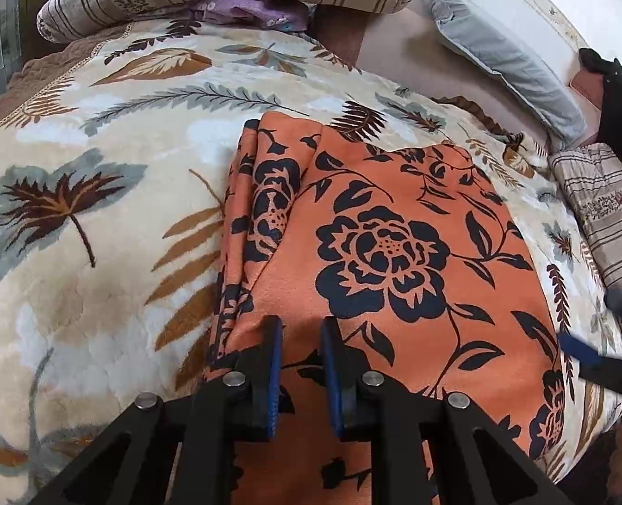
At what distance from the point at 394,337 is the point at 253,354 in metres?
0.062

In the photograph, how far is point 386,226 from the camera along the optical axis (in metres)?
0.152

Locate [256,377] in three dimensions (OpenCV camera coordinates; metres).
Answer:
(-0.016, 0.037, 0.078)

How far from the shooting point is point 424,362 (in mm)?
111

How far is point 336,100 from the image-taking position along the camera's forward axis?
1.170 ft

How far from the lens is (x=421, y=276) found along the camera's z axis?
13.8cm

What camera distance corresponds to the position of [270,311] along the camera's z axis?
0.365 ft

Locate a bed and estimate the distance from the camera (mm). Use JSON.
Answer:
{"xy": [66, 304], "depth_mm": 110}

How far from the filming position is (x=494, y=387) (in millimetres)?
106

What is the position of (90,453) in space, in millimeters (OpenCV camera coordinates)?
(-53, 50, 40)

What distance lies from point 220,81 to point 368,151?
228mm

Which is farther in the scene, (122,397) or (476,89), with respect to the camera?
(476,89)

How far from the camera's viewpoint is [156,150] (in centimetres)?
19.9

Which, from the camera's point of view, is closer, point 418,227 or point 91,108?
point 418,227

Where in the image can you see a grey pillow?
(506,55)

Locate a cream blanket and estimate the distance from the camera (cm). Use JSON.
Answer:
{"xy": [89, 328], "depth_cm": 11.0}

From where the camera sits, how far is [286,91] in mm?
331

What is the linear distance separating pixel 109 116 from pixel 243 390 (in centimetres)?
29.2

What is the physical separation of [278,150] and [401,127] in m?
0.279

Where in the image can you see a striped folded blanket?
(612,207)

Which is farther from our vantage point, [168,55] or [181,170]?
[168,55]

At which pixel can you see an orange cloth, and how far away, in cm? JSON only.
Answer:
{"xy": [390, 258], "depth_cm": 14.0}
